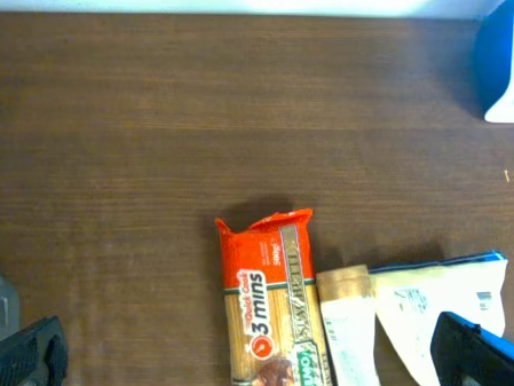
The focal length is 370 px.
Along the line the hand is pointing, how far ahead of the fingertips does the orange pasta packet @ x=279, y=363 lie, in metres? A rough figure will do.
0.15 m

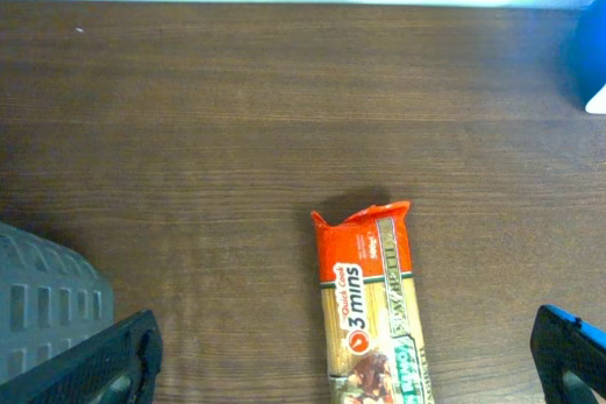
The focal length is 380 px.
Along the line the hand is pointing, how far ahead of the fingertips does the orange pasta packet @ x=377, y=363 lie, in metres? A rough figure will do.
0.15 m

